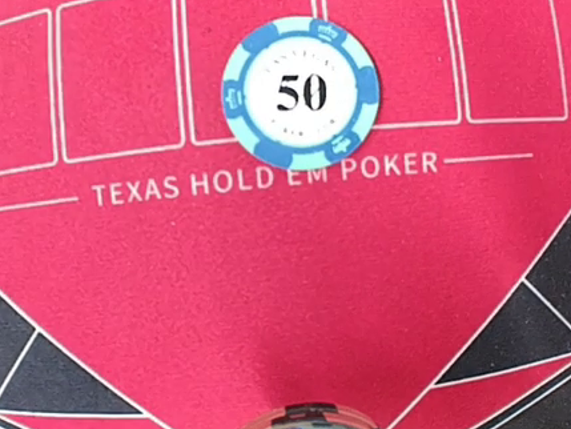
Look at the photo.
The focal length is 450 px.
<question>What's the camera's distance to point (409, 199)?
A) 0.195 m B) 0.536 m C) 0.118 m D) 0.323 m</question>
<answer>C</answer>
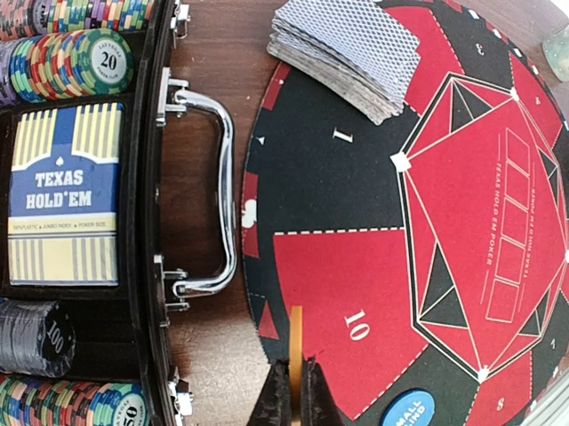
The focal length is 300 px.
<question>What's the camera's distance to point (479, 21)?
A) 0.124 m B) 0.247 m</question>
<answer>B</answer>
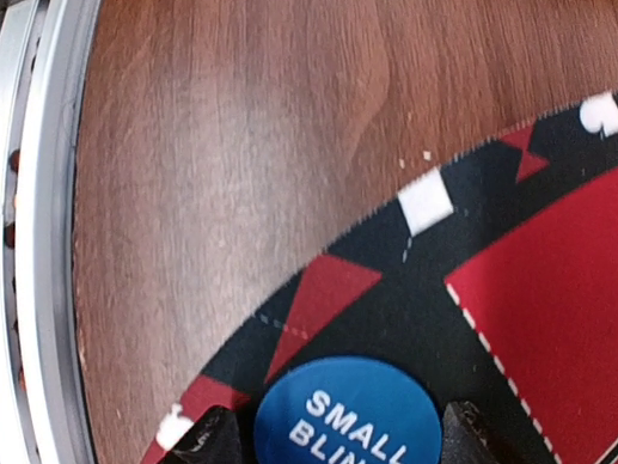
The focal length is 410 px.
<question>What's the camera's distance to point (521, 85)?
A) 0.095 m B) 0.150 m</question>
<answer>A</answer>
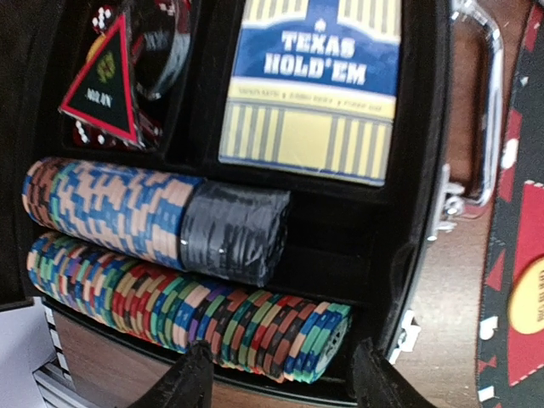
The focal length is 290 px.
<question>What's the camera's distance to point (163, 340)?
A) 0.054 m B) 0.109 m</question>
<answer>B</answer>
